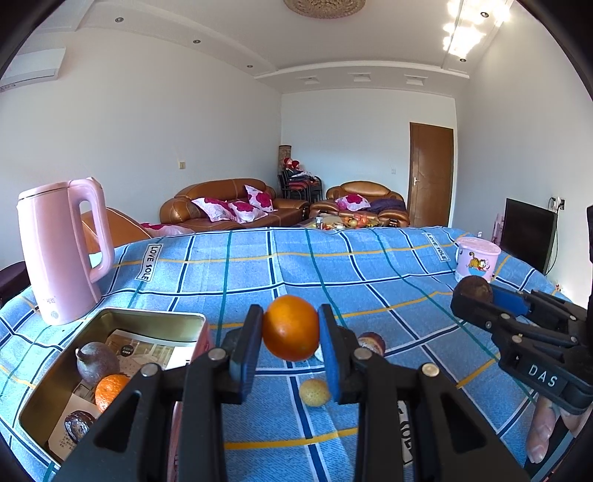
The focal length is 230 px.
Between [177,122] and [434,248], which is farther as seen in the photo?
[177,122]

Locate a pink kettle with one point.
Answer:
(62, 252)

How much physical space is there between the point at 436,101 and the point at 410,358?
4841 millimetres

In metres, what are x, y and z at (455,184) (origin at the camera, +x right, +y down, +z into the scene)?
(3.126, -1.315, 3.299)

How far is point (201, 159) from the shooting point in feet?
8.80

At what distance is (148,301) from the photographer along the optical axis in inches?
11.49

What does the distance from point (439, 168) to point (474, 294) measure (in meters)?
4.49

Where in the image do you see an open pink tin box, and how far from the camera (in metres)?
(155,315), 0.212 metres

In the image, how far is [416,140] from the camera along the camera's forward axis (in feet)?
11.03

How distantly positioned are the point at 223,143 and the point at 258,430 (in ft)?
11.44

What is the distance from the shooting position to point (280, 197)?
13.717ft

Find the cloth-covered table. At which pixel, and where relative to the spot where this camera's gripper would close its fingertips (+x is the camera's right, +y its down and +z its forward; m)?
(333, 267), offset (0.079, -0.010, 0.270)

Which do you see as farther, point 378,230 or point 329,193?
point 329,193

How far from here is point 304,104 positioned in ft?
13.00

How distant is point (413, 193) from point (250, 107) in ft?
10.96

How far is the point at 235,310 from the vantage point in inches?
11.71

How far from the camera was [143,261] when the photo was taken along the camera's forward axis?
0.37 metres

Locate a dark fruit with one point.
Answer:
[96,362]

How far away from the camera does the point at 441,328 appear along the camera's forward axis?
238 millimetres

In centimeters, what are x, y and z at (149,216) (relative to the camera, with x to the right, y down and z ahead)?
(-155.4, -41.0, 215.0)

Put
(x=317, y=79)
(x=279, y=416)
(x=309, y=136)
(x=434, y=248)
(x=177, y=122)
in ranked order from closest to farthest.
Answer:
(x=279, y=416) < (x=434, y=248) < (x=177, y=122) < (x=317, y=79) < (x=309, y=136)
